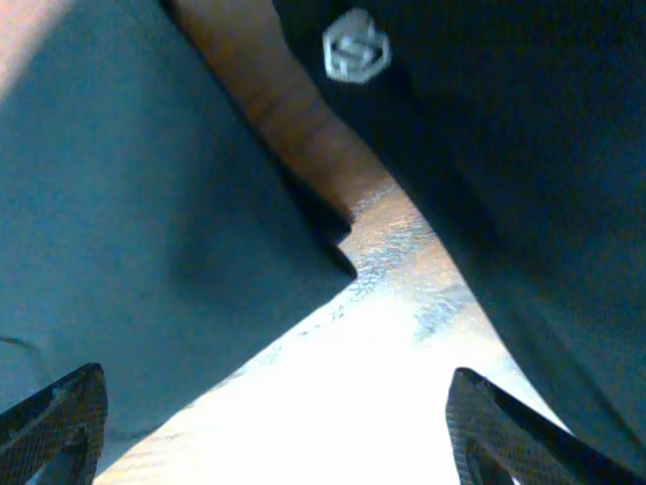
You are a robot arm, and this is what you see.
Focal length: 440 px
the spot at pixel <630, 439> observed depth (cm) ... 12.4
the spot at pixel <513, 311> observed depth (cm) ... 12.5
the spot at pixel <315, 222> observed depth (cm) ... 13.7
the spot at pixel <23, 267> observed depth (cm) ... 16.8
the spot at pixel <421, 170> observed depth (cm) ... 11.9
the spot at pixel <181, 290> observed depth (cm) ... 15.3
camera-to-spot at pixel <158, 364> distance (cm) ... 16.2
